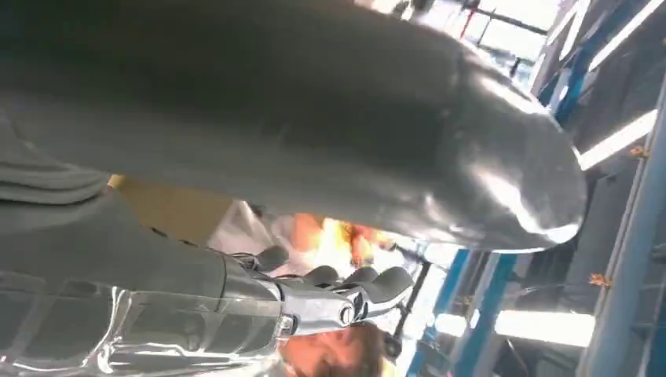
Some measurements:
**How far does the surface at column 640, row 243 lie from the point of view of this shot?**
approximately 2.198 m

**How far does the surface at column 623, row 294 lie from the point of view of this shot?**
approximately 2.127 m

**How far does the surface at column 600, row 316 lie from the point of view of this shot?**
approximately 2.126 m

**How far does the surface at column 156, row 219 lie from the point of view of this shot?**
approximately 0.500 m

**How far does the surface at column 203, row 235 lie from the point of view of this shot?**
approximately 0.457 m

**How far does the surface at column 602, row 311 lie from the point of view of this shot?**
approximately 2.129 m

